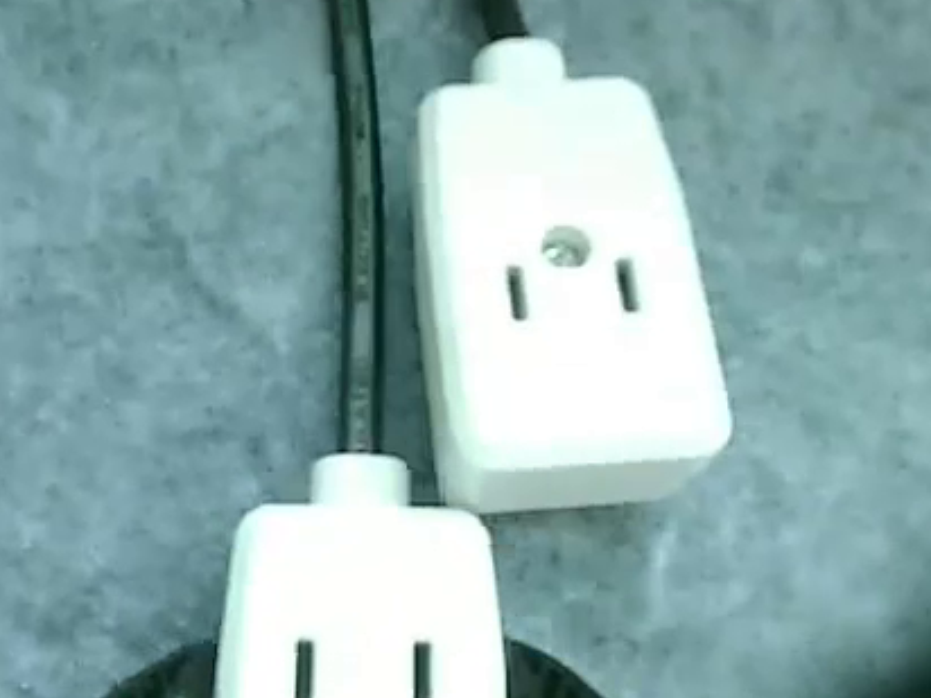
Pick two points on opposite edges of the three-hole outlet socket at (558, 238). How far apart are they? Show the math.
Actual size: about 5.1 cm
Endpoints: (534, 39), (590, 504)
Size in the image = sqrt((590 - 534)^2 + (504 - 39)^2) = 468 px
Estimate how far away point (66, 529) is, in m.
0.127
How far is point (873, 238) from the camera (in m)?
0.128
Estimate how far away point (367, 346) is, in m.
0.123
